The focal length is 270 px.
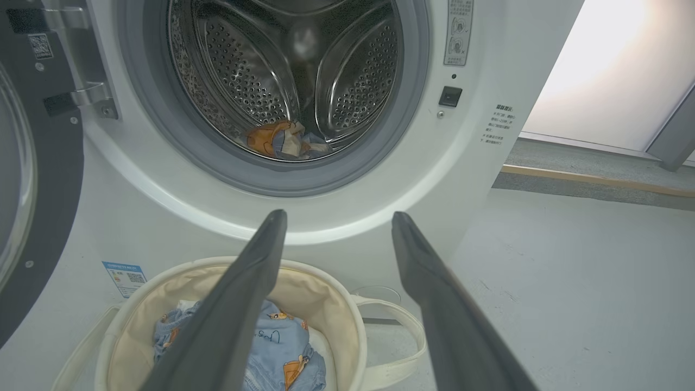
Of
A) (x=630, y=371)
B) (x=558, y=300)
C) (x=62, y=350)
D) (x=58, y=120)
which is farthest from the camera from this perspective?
(x=558, y=300)

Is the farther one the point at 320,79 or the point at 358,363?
the point at 320,79

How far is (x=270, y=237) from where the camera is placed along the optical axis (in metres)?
0.090

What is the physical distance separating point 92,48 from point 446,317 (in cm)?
38.9

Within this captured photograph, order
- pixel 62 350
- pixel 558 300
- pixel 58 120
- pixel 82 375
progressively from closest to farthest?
pixel 58 120 < pixel 82 375 < pixel 62 350 < pixel 558 300

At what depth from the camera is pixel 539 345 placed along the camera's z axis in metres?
0.592

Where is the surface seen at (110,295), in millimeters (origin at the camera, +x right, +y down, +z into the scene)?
(-450, 204, 505)

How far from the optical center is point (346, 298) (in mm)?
387

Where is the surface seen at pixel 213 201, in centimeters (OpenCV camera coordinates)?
(-19.2, 1.8, 39.4)

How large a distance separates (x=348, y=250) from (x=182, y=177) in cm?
26.4

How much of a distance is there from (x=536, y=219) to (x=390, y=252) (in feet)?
2.867

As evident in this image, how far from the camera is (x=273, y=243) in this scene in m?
0.089

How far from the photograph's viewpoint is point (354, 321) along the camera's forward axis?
360 mm

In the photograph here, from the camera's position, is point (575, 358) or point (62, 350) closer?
point (62, 350)

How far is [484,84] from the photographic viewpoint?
0.295 m

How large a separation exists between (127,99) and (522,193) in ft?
4.399

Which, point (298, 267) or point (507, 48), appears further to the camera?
point (298, 267)

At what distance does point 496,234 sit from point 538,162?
499 mm

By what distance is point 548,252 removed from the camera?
2.832 feet

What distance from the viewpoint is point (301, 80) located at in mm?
630

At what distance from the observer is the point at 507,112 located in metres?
0.306

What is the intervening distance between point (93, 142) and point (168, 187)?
100 millimetres

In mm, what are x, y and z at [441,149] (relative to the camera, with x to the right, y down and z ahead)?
(125, -51, 347)
